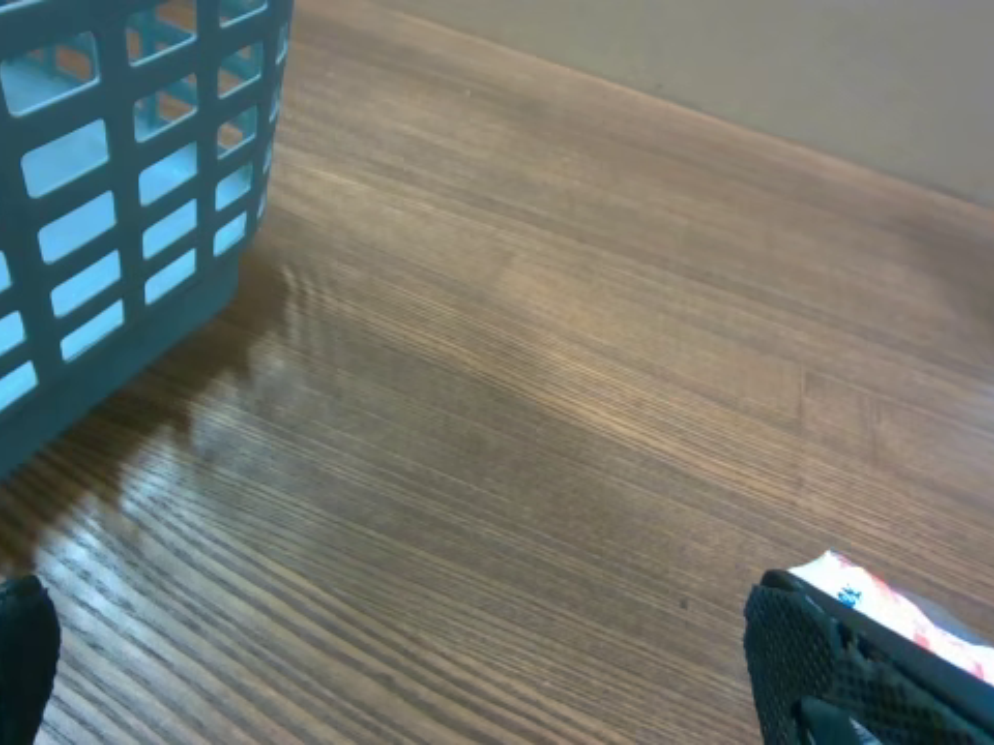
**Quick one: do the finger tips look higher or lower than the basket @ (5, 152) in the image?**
lower

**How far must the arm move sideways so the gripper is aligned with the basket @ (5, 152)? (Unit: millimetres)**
left by 91 millimetres

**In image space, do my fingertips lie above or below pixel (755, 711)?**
above

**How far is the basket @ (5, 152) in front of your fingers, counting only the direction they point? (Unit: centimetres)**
around 8.8 centimetres

